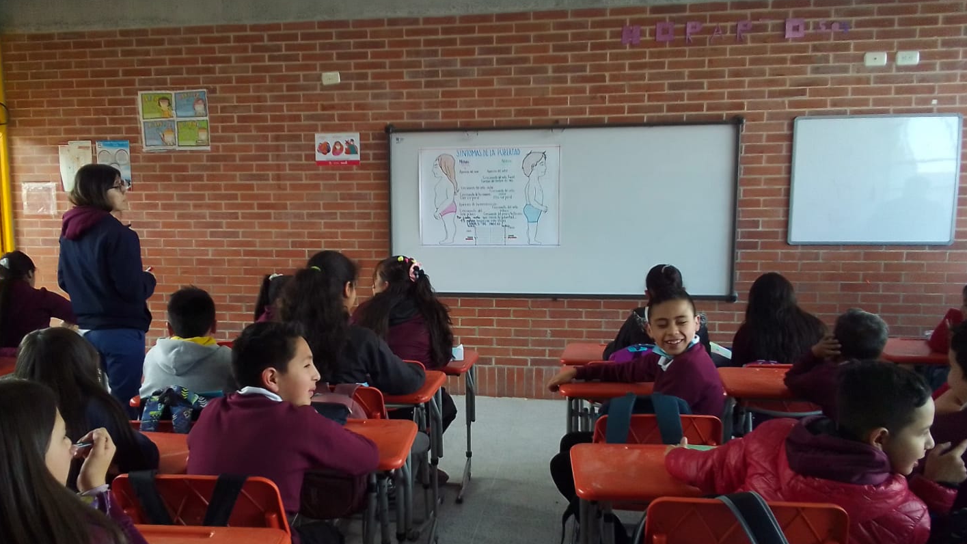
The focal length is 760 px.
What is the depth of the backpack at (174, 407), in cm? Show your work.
Edge pixels: (141, 398), (209, 398)
Physical size ≈ 23.0 cm
Apparent size = 209 - 141 = 68 px
Distance from the camera = focal length · physical size / apparent size = 760 · 23.0 / 68 = 257.1 cm
